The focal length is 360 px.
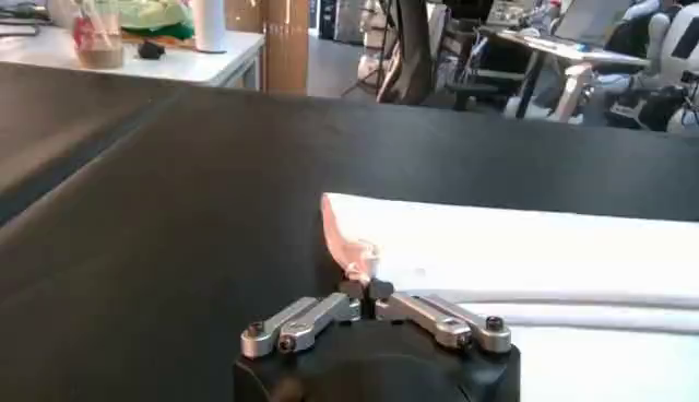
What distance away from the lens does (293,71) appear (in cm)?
219.6

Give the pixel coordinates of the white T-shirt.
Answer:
(524, 246)
